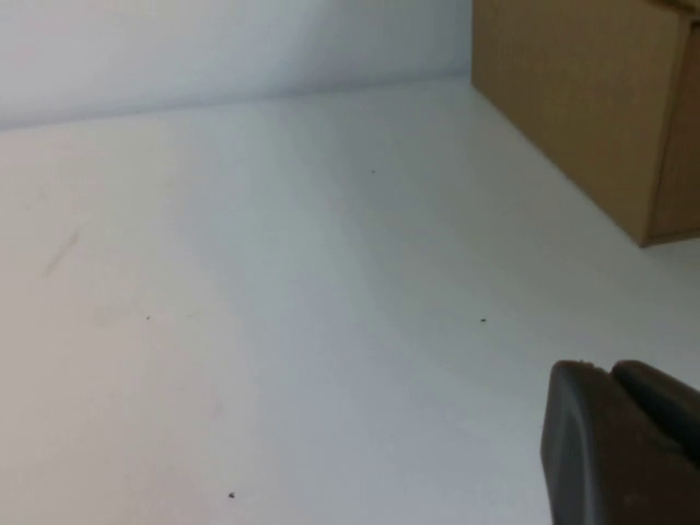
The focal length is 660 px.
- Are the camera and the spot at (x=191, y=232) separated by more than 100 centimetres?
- No
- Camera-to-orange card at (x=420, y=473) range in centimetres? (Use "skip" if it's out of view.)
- skip
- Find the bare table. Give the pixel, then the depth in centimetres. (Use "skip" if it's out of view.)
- (x=275, y=328), 37.5 centimetres
